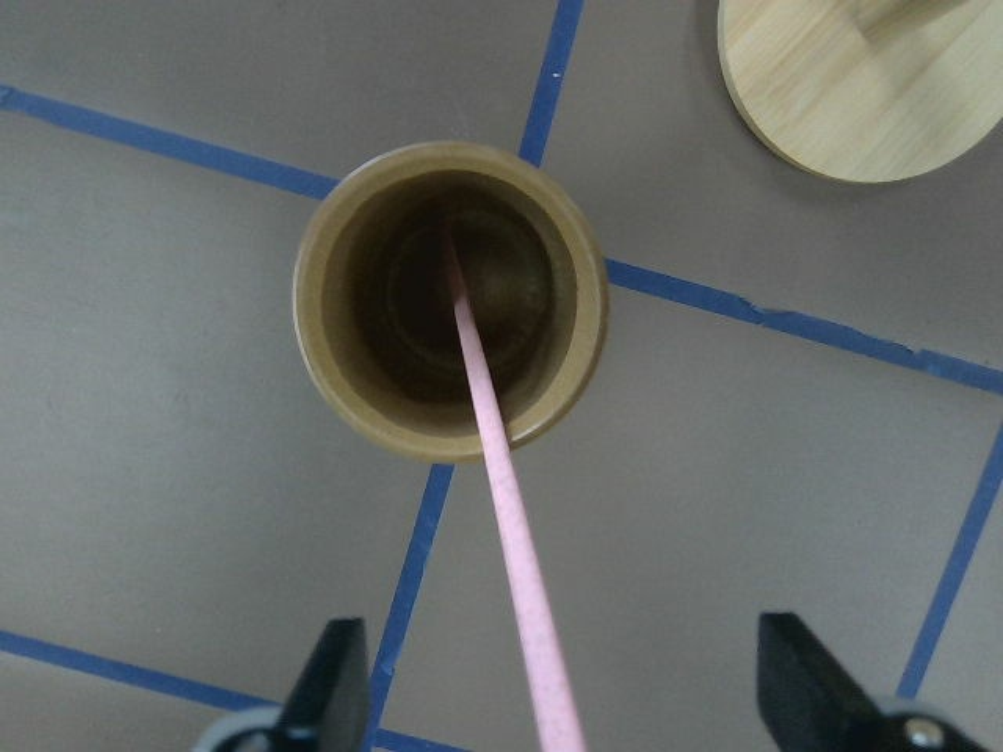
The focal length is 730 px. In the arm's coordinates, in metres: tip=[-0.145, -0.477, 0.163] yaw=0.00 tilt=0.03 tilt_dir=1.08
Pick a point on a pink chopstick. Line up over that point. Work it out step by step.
Pink chopstick: pixel (503, 470)
Going straight down, the gripper lands at: (558, 638)
Offset right in the image ≈ -0.011 m
Offset up in the image ≈ 0.034 m
Image right, in the arm's axes = (cos(yaw), sin(yaw)) = (cos(0.00), sin(0.00)) = (1.000, 0.000)
Image up, in the arm's axes = (-sin(yaw), cos(yaw)) = (0.000, 1.000)
Move = offset right · image right + offset up · image up = -0.011 · (1.000, 0.000) + 0.034 · (0.000, 1.000) = (-0.011, 0.034) m
New position = tip + move = (-0.145, -0.477) + (-0.011, 0.034) = (-0.156, -0.443) m
Distance to move = √((-0.011)² + 0.034²) = 0.036 m
Lined up before the move (within 0.02 m)? 0.036 ≥ 0.02, so no
